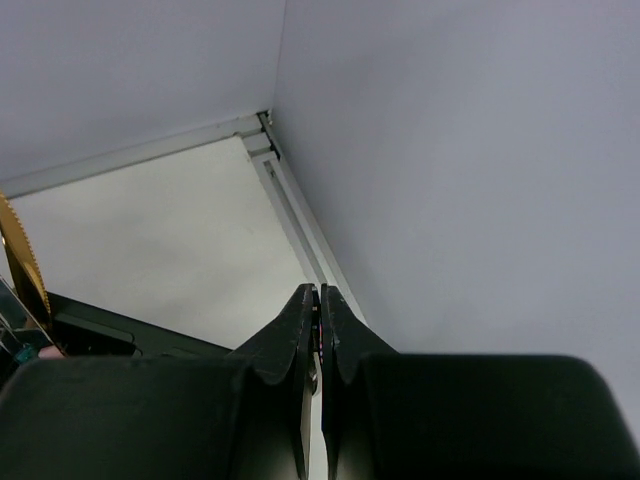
Could you check if point (x=372, y=20) is closer to the camera than 60 centimeters? (Y/N) Answer: Y
Quick one: how much further out is point (x=224, y=117) than point (x=463, y=182)? Answer: 24.6 centimeters
If I'm looking through this camera, how far away is point (x=228, y=448)? Answer: 3.1 centimeters
Tell me how far it is between point (x=228, y=448) and point (x=46, y=203). Answer: 46.7 centimeters
camera to point (x=165, y=202) distance pls Answer: 43.1 centimeters
How far is point (x=125, y=198) from where the picture was taken? Answer: 42.4 centimeters
